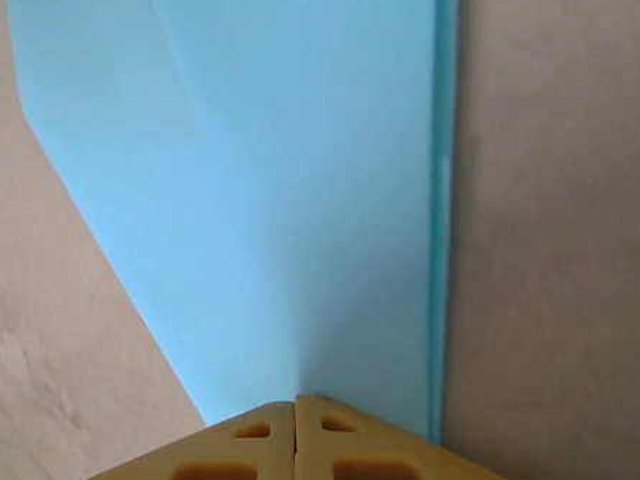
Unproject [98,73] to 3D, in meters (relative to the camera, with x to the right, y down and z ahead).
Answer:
(-0.041, -0.031, 0.103)

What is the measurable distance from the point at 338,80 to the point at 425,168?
0.053ft

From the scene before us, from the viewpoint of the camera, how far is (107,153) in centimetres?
10.9

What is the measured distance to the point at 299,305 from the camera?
8.8 cm

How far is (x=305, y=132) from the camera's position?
78 millimetres

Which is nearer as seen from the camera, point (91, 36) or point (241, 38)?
point (241, 38)

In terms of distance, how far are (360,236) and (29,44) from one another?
8.7 centimetres

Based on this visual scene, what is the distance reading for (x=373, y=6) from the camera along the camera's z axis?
0.216ft

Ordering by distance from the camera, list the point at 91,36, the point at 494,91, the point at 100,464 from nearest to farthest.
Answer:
the point at 494,91 < the point at 91,36 < the point at 100,464

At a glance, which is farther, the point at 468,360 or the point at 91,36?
the point at 91,36

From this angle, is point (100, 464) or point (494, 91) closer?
point (494, 91)

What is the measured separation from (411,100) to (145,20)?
5.1cm

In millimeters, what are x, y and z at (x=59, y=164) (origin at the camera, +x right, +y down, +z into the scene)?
(-57, -17, 122)

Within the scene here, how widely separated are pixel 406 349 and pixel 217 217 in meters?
0.04

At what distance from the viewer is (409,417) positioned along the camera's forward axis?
0.266 feet

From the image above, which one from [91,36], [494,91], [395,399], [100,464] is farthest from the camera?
[100,464]

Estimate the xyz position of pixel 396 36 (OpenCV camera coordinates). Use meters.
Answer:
(0.009, -0.023, 0.065)

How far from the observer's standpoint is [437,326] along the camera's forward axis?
7.4cm

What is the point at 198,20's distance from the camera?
0.276 feet

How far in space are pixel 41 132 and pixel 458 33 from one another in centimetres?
9.9

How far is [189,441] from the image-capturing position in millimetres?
76

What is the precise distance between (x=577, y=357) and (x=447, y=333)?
1.5 cm

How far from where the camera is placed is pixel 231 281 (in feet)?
0.32
